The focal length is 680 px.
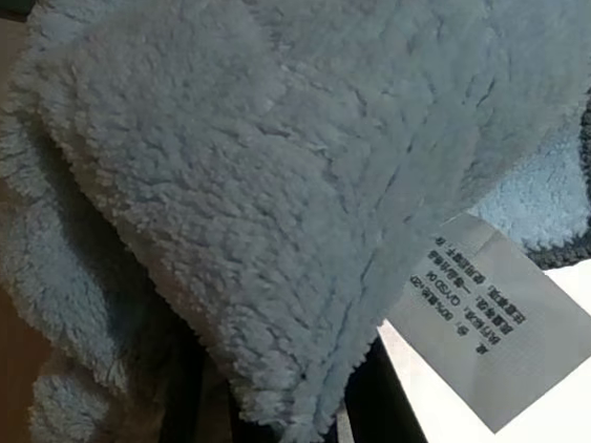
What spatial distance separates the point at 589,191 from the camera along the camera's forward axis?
117mm

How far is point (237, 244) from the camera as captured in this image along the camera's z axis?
85mm

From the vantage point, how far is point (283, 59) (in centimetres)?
9.0

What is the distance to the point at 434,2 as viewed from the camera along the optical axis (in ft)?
0.30

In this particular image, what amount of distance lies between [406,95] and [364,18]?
0.036 ft

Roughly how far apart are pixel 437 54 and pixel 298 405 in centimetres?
4.8

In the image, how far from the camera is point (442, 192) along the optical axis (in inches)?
3.74

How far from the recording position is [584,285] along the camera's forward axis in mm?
422

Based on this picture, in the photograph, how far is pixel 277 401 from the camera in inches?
3.32

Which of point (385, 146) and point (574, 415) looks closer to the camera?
point (385, 146)

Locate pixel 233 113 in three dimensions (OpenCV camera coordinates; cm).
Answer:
(-0.8, -1.3, 8.8)

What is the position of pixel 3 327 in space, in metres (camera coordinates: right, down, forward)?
(-0.152, 0.055, 0.338)

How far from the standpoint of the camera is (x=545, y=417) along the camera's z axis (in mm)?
388

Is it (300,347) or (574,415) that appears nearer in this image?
(300,347)

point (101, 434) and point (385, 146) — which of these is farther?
point (101, 434)

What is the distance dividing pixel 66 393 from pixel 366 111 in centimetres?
7.0

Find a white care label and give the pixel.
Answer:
(498, 321)
